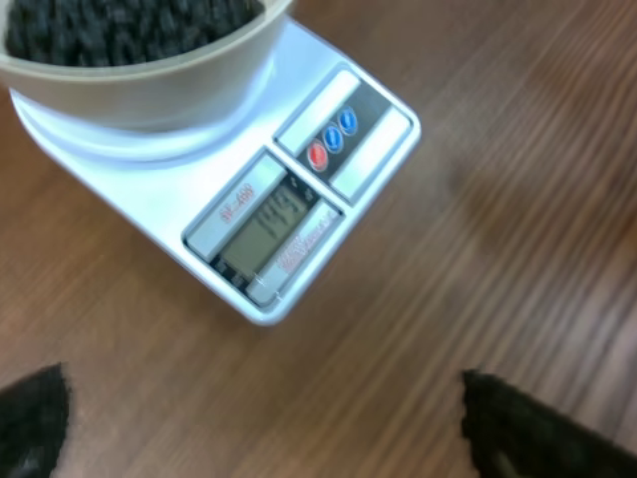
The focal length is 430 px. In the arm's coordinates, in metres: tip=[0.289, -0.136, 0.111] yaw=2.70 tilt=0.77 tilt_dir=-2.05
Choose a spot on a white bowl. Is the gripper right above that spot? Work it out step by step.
White bowl: at (174, 93)
Where the gripper would land: (260, 385)
Error right in the picture ≈ -0.036 m
Error up in the picture ≈ 0.105 m
Picture right, in the arm's axes = (cos(yaw), sin(yaw)) = (cos(2.70), sin(2.70)) = (-0.904, 0.427)
Picture up, in the arm's axes = (-sin(yaw), cos(yaw)) = (-0.427, -0.904)
Move = error right * picture right + error up * picture up = -0.036 * (-0.904, 0.427) + 0.105 * (-0.427, -0.904) = (-0.012, -0.110) m
Goal = tip + move = (0.289, -0.136) + (-0.012, -0.110) = (0.277, -0.246) m
Length of the move = sqrt((-0.012)^2 + (-0.110)^2) = 0.111 m
Lined up (within 0.02 m)? 0.111 >= 0.02, so no
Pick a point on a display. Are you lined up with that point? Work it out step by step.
Display: at (280, 213)
Where the gripper would land: (260, 385)
Error right in the picture ≈ 0.008 m
Error up in the picture ≈ 0.084 m
Picture right, in the arm's axes = (cos(yaw), sin(yaw)) = (cos(2.70), sin(2.70)) = (-0.904, 0.427)
Picture up, in the arm's axes = (-sin(yaw), cos(yaw)) = (-0.427, -0.904)
Move = error right * picture right + error up * picture up = 0.008 * (-0.904, 0.427) + 0.084 * (-0.427, -0.904) = (-0.043, -0.073) m
Goal = tip + move = (0.289, -0.136) + (-0.043, -0.073) = (0.246, -0.209) m
Length of the move = sqrt((-0.043)^2 + (-0.073)^2) = 0.085 m
Lined up (within 0.02 m)? 0.085 >= 0.02, so no
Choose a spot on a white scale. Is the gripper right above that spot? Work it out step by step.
White scale: at (248, 191)
Where the gripper would land: (260, 385)
Error right in the picture ≈ -0.009 m
Error up in the picture ≈ 0.094 m
Picture right, in the arm's axes = (cos(yaw), sin(yaw)) = (cos(2.70), sin(2.70)) = (-0.904, 0.427)
Picture up, in the arm's axes = (-sin(yaw), cos(yaw)) = (-0.427, -0.904)
Move = error right * picture right + error up * picture up = -0.009 * (-0.904, 0.427) + 0.094 * (-0.427, -0.904) = (-0.032, -0.089) m
Goal = tip + move = (0.289, -0.136) + (-0.032, -0.089) = (0.257, -0.225) m
Length of the move = sqrt((-0.032)^2 + (-0.089)^2) = 0.095 m
Lined up (within 0.02 m)? 0.095 >= 0.02, so no
